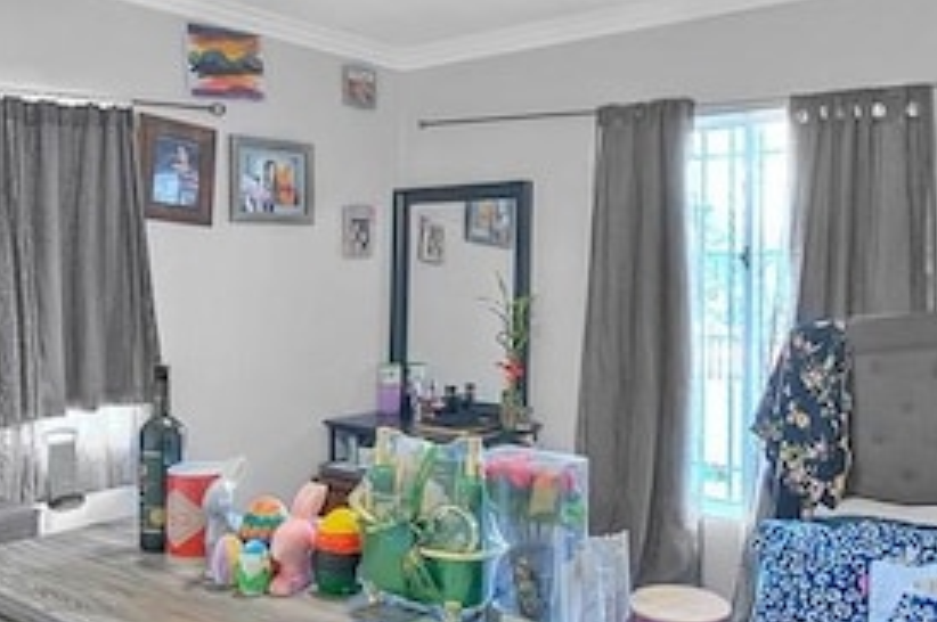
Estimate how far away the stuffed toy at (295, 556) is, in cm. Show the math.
Edge pixels: (295, 516), (288, 597)
Physical size ~ 12.3 cm
Apparent size = sqrt((295 - 288)**2 + (597 - 516)**2) = 81 px
Focal length ~ 980 px
Depth = focal length * physical size / apparent size = 980 * 12.3 / 81 = 148.8 cm
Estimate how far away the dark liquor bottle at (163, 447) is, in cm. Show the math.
Edge pixels: (160, 363), (160, 554)
Physical size ~ 32.4 cm
Apparent size = 554 - 363 = 191 px
Depth = focal length * physical size / apparent size = 980 * 32.4 / 191 = 166.2 cm
